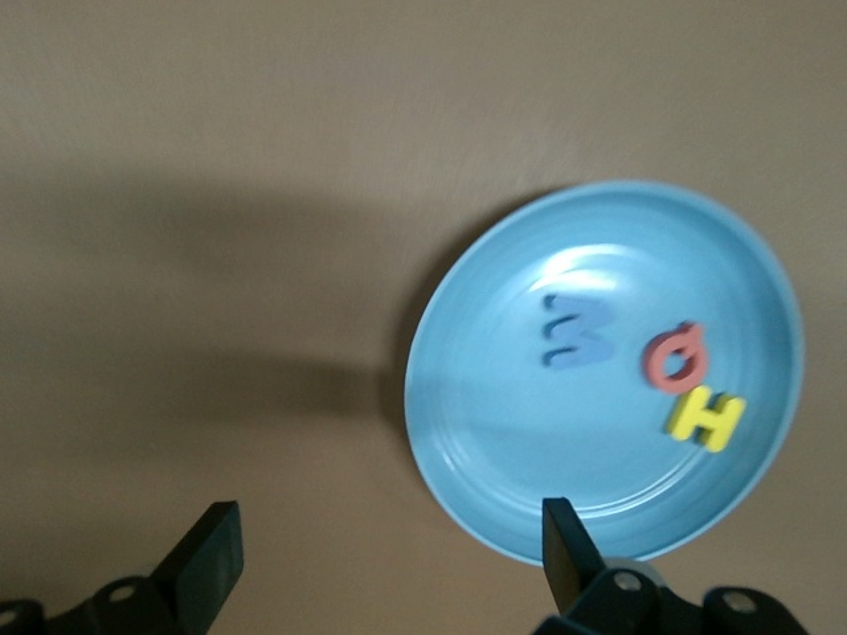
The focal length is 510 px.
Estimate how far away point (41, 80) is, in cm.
21.8
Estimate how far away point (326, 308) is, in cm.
25.1
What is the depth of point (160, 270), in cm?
23.9
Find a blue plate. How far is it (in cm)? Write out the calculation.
Location: (534, 402)
Edge pixels: (406, 380), (802, 361)
Size in the image = sqrt((802 - 406)^2 + (380 - 361)^2) = 396 px
Physical size ≈ 19.5 cm
Distance from the camera = focal length * physical size / size in the image = 510 * 19.5 / 396 = 25.1 cm
